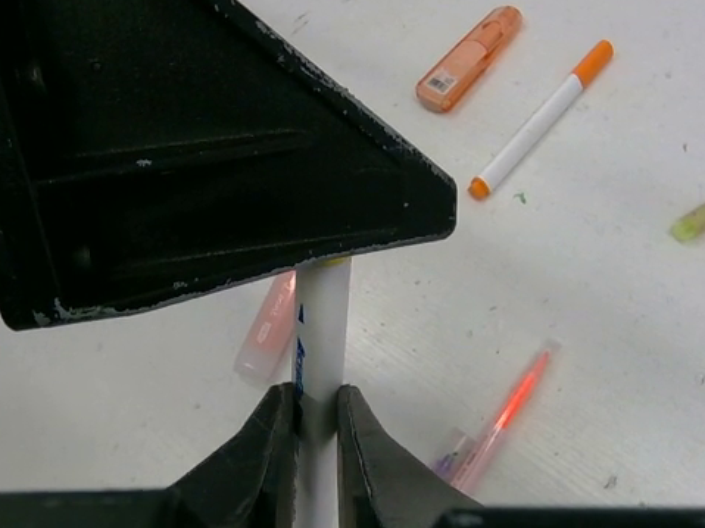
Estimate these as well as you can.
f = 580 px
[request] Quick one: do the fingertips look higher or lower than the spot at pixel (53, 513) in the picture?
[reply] In the picture, the fingertips appear higher than the spot at pixel (53, 513).
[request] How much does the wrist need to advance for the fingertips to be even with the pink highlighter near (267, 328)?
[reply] The axial distance from the jaws to the pink highlighter near (267, 328) is 0.123 metres.
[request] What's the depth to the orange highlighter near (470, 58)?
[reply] The distance from the camera to the orange highlighter near (470, 58) comes out to 0.359 metres.
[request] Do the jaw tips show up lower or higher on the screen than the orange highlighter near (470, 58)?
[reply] In the image, the jaw tips appear lower than the orange highlighter near (470, 58).
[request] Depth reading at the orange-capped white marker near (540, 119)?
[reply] Measured from the camera, the orange-capped white marker near (540, 119) is 0.336 metres away.
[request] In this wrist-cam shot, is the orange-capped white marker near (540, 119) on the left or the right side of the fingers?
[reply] With respect to the fingers, the orange-capped white marker near (540, 119) is located on the right.
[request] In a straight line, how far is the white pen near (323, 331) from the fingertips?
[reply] The distance from the fingertips to the white pen near (323, 331) is 0.021 metres.
